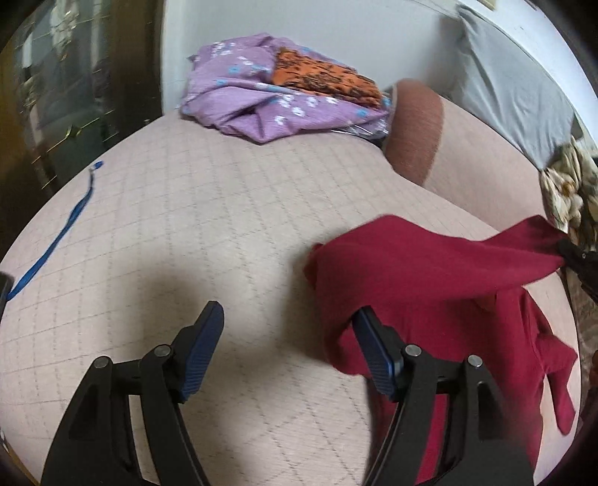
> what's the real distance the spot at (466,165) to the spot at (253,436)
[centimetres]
Somewhere around 59.0 cm.
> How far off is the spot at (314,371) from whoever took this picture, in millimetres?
It's 161 mm away.
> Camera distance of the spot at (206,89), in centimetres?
It's 34.7 cm away.
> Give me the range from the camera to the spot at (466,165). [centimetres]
Close to 38.2 cm.
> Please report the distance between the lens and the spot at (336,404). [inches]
The depth is 5.7 in.
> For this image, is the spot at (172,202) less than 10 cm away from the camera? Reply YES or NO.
NO
